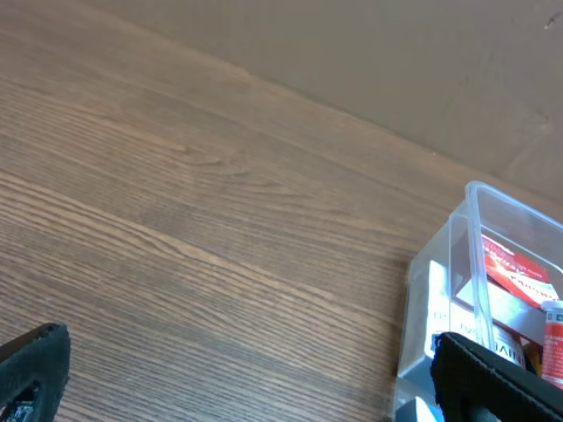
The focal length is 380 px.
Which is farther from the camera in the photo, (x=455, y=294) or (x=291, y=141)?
(x=291, y=141)

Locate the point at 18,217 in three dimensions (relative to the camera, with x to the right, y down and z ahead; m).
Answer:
(-0.184, 0.004, 0.250)

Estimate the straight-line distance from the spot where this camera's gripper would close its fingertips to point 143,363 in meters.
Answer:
0.154

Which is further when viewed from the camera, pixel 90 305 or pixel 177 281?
pixel 177 281

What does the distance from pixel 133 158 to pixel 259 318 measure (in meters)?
0.185

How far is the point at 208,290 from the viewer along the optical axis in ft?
0.896

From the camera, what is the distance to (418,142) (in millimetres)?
627

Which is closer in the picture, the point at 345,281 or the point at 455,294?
the point at 455,294

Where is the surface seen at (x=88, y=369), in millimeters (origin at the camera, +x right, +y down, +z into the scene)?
(-108, 89, 204)

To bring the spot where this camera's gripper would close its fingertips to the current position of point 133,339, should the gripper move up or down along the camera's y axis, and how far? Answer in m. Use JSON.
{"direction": "down", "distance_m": 0.045}

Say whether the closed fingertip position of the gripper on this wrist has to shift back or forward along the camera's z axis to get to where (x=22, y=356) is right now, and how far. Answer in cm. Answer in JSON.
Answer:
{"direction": "back", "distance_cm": 2.2}

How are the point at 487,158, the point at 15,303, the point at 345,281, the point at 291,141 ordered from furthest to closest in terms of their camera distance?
the point at 487,158 > the point at 291,141 > the point at 345,281 > the point at 15,303

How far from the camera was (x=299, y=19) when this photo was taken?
52.4cm

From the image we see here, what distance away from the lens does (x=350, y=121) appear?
58.4 cm

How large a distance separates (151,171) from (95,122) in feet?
0.268

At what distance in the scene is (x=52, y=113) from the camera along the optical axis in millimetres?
338

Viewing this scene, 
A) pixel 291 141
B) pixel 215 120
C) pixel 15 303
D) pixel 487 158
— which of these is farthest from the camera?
pixel 487 158

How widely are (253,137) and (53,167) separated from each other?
220mm

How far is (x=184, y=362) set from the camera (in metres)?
0.229

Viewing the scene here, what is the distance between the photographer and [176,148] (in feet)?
1.230

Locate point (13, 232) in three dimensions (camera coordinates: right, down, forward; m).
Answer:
(-0.180, 0.015, 0.241)

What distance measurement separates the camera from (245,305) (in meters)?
0.277

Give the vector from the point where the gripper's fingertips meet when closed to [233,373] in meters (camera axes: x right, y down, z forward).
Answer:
(-0.021, 0.069, 0.143)

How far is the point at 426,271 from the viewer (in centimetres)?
33.1

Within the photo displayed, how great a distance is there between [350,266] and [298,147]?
0.179 metres

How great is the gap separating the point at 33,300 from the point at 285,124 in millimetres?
363

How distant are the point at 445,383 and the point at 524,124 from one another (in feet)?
2.032
